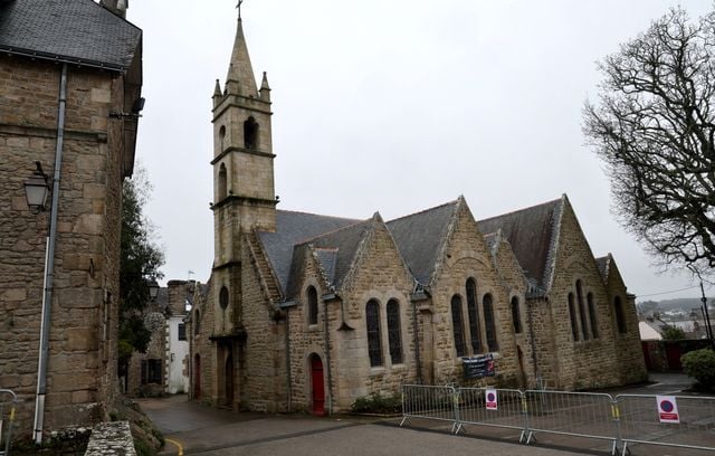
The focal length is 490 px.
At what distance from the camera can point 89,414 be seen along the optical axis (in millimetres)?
8742

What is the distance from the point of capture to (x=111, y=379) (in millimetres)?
11883

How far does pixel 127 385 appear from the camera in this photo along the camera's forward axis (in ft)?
110

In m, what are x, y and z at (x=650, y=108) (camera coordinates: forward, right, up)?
(20.12, 12.01, 4.87)

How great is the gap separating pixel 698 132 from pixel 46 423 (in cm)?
2237

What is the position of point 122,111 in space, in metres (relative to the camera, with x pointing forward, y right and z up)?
(13.22, -6.33, 3.14)

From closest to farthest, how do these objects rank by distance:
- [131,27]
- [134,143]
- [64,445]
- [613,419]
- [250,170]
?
[64,445] → [613,419] → [131,27] → [134,143] → [250,170]

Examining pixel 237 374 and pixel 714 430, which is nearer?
pixel 714 430

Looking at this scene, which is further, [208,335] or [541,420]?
[208,335]

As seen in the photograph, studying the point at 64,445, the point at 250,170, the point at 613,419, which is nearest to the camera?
the point at 64,445

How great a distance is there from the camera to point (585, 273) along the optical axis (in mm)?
24297

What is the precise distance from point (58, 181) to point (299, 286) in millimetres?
10398

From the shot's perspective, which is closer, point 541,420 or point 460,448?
point 460,448

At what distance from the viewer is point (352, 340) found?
16547mm

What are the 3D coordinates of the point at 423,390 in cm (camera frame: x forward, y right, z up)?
(1614, 218, -534)

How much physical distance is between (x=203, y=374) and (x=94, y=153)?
61.6ft

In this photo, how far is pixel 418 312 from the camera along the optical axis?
18.4 metres

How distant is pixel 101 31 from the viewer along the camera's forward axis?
1107 centimetres

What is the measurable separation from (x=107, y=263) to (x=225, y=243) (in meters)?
12.0

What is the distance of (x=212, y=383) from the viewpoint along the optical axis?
75.9ft

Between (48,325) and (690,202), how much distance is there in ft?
69.3

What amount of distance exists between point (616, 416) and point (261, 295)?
1395 cm

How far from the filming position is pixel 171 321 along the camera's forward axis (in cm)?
3525
